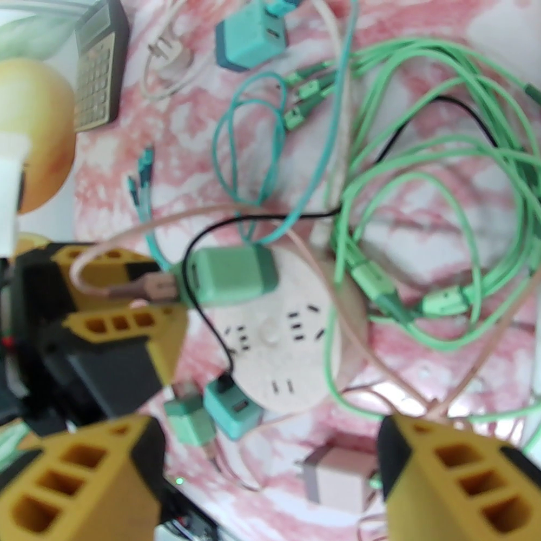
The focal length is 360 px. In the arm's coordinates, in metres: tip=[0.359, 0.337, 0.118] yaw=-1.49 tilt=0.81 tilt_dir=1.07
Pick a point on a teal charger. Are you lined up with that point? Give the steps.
Teal charger: pixel (233, 412)
Where the gripper would land if lowered vertically: (421, 343)
Offset right in the image ≈ -0.118 m
Offset up in the image ≈ -0.065 m
Image right, in the arm's axes = (cos(yaw), sin(yaw)) = (cos(-1.49), sin(-1.49)) = (0.081, -0.997)
Image up, in the arm's axes = (-sin(yaw), cos(yaw)) = (0.997, 0.081)
Move = offset right × image right + offset up × image up = -0.118 × (0.081, -0.997) + (-0.065) × (0.997, 0.081) = (-0.074, 0.112) m
Goal = tip + move = (0.359, 0.337) + (-0.074, 0.112) = (0.285, 0.449) m
Distance to move = √((-0.074)² + 0.112²) = 0.134 m
Lined up (within 0.02 m)? 0.134 ≥ 0.02, so no
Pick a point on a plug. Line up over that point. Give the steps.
Plug: pixel (252, 35)
Where the gripper would land if lowered vertically: (421, 343)
Offset right in the image ≈ -0.085 m
Offset up in the image ≈ 0.184 m
Image right, in the arm's axes = (cos(yaw), sin(yaw)) = (cos(-1.49), sin(-1.49)) = (0.081, -0.997)
Image up, in the arm's axes = (-sin(yaw), cos(yaw)) = (0.997, 0.081)
Move = offset right × image right + offset up × image up = -0.085 × (0.081, -0.997) + 0.184 × (0.997, 0.081) = (0.177, 0.100) m
Goal = tip + move = (0.359, 0.337) + (0.177, 0.100) = (0.536, 0.437) m
Distance to move = √(0.177² + 0.100²) = 0.203 m
Already lined up (within 0.02 m)? 0.203 ≥ 0.02, so no
